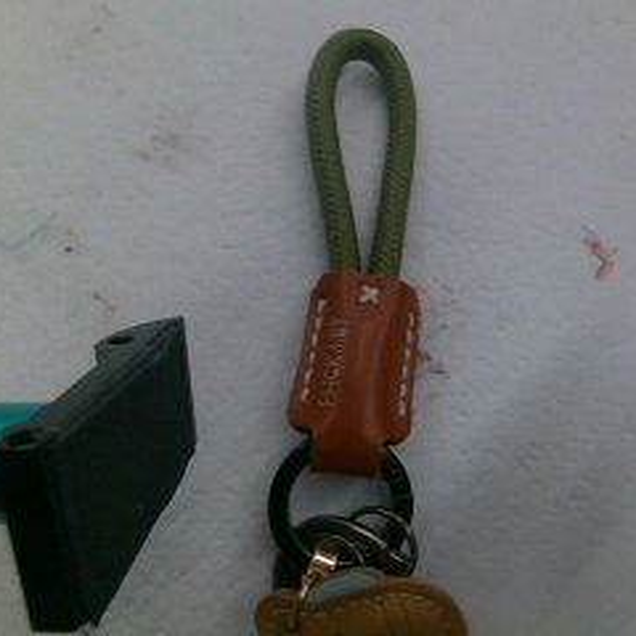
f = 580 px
How far does the tan leather charm near (353, 377) lie from the point of view of this shot, in meters?
Around 0.110 m.
Along whichever side is longest, how long is the tan leather charm near (353, 377), in meters?
Best guess, 0.040 m.
How wide do my fingers need to spread to hold the tan leather charm near (353, 377), in meters?
Something like 0.022 m.
